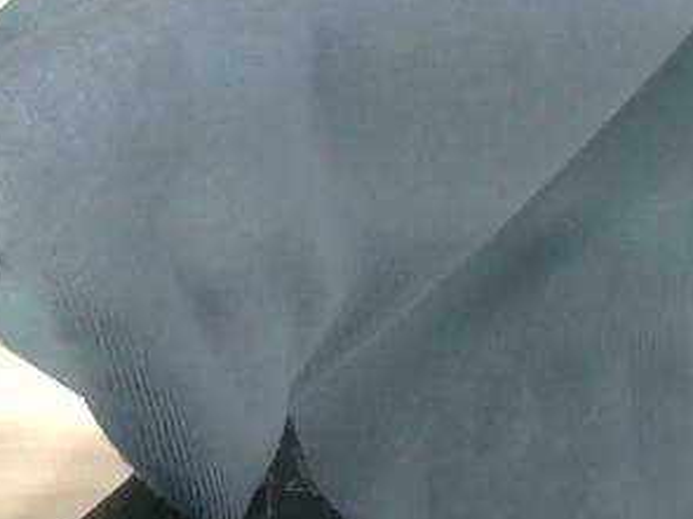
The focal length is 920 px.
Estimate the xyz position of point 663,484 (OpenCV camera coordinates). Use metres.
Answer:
(0.069, 0.049, 0.202)

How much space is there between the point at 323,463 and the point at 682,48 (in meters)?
0.107

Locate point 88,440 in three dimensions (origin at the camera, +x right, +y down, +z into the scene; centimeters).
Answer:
(-5.3, 3.7, 18.4)

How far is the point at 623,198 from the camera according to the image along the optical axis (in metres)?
0.189

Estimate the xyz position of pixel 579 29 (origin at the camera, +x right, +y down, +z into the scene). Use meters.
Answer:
(0.039, -0.039, 0.163)

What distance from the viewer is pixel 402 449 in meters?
0.184

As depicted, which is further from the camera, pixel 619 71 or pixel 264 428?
pixel 619 71

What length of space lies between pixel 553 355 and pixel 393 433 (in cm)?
3.7

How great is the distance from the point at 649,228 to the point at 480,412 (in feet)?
0.166

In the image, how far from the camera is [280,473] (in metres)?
0.110

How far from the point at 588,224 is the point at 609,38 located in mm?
38

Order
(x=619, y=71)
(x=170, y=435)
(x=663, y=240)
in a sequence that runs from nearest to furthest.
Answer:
1. (x=170, y=435)
2. (x=619, y=71)
3. (x=663, y=240)

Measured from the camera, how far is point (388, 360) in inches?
7.11

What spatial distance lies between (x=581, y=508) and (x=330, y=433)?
6.0 cm

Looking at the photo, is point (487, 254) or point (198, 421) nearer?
point (198, 421)

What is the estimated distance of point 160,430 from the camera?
0.359ft

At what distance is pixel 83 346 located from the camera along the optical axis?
0.360ft

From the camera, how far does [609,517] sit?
0.655ft

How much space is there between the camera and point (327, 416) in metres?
0.179

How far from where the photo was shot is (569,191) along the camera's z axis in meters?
0.186

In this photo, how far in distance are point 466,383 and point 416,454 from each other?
0.017m

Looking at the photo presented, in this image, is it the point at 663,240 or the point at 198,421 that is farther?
the point at 663,240

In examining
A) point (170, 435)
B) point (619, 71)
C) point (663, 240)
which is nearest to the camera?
point (170, 435)
